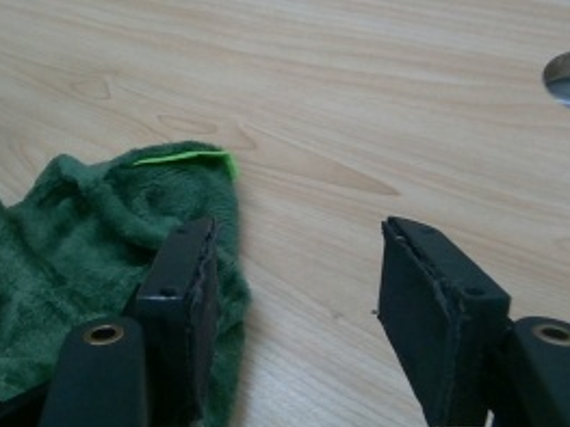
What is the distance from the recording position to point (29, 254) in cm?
18.7

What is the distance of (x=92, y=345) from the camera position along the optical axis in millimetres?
64

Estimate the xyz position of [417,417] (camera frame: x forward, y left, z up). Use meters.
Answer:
(0.154, -0.043, -0.067)

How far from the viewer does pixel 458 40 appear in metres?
0.26

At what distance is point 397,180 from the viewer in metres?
0.21

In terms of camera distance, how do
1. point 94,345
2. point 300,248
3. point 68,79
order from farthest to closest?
point 68,79, point 300,248, point 94,345

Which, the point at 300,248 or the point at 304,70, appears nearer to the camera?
the point at 300,248

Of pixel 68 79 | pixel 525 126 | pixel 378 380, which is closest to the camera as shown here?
pixel 378 380

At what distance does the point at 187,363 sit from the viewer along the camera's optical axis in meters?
0.07

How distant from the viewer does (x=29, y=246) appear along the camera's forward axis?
0.19 m

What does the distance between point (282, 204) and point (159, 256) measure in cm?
12.9

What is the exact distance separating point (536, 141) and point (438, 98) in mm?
49

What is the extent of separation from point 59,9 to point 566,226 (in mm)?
341

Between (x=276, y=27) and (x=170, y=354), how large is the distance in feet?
0.84

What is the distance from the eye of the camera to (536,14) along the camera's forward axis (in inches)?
10.59

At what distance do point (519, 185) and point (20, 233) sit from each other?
0.702ft

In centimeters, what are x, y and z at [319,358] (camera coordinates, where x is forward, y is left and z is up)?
(16.8, -1.2, -5.2)

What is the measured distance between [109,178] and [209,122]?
0.248 ft

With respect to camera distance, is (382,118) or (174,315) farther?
(382,118)

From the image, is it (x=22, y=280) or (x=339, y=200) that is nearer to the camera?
(x=22, y=280)

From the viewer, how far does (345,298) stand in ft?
0.59

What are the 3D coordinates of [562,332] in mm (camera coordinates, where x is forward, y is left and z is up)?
(69, -40, -17)

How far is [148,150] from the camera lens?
193 mm
